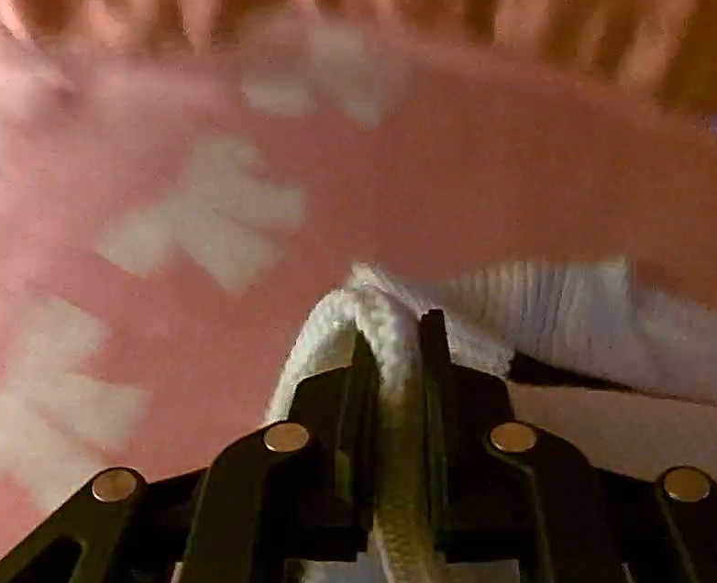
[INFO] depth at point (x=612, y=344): 24.2 cm
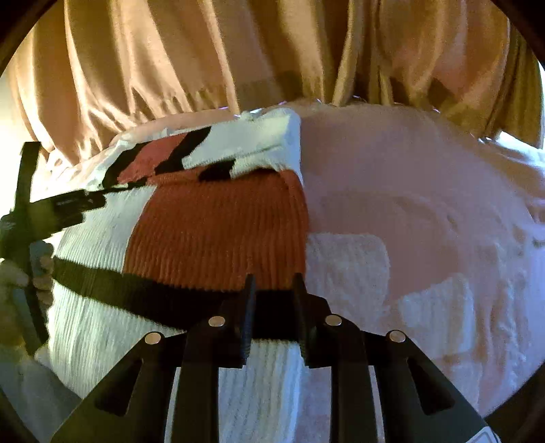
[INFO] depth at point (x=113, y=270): 19.7 cm
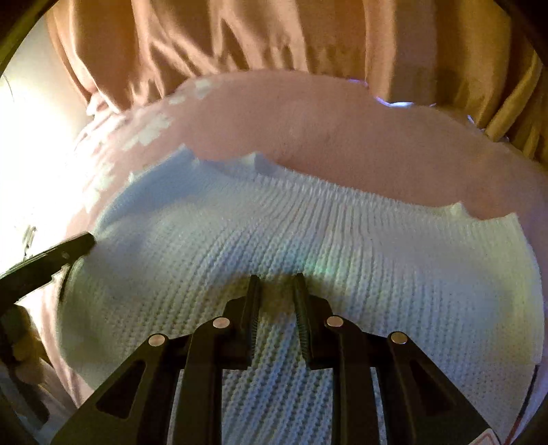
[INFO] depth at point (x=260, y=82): 32.9 cm
